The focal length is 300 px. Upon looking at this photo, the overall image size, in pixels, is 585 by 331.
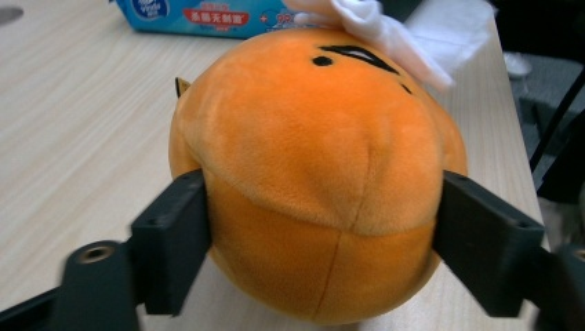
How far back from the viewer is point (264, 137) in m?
0.073

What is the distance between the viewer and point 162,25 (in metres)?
0.288

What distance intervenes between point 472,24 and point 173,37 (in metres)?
0.272

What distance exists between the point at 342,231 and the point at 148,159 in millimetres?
171

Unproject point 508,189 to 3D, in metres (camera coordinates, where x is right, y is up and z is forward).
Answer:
(0.141, -0.016, 0.194)

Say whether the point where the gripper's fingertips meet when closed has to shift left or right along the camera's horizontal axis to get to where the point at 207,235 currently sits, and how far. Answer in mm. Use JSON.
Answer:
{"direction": "left", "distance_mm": 34}

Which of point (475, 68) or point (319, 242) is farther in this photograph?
point (475, 68)

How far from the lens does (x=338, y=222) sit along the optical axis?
0.072 m

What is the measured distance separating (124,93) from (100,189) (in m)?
0.096

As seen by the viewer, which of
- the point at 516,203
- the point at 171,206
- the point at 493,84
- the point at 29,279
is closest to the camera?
the point at 171,206

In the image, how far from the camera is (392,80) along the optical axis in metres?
0.082

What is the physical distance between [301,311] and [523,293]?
5.3cm

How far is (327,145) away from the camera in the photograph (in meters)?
0.070

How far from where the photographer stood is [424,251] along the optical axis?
8.3 cm

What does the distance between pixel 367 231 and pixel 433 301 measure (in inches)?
4.21

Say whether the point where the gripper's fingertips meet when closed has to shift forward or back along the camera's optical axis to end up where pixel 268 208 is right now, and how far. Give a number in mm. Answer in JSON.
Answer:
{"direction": "back", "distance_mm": 41}

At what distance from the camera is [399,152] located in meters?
0.073

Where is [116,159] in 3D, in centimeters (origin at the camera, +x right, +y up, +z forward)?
(-11.9, 0.4, 20.1)

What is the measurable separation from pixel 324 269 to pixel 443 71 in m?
0.087

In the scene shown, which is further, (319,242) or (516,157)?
(516,157)

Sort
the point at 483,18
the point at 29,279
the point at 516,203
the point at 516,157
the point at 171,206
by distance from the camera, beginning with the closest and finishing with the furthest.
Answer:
the point at 171,206, the point at 483,18, the point at 29,279, the point at 516,203, the point at 516,157

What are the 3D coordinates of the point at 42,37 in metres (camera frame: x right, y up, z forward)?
(-0.246, 0.126, 0.293)

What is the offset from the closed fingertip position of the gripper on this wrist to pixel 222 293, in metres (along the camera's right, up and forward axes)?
(-0.044, -0.056, 0.036)

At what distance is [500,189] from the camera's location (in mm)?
194

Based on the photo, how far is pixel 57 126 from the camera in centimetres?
21.9

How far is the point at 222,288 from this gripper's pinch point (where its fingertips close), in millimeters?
80

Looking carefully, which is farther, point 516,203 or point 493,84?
point 493,84
